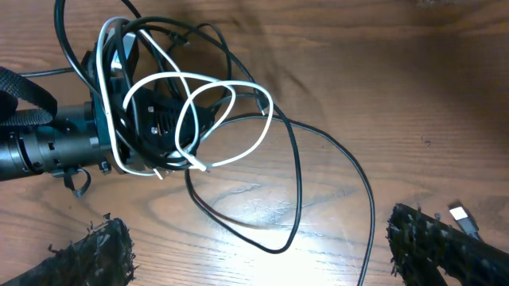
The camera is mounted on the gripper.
What lateral correction lines the TCP up with the small silver plug at [460, 213]? Reply in plain English. -> Should be 22.8 centimetres to the right.
find the forward offset of the small silver plug at [460, 213] from the fingertips along the approach axis
Reply in plain English. -> Close to 15.3 centimetres.
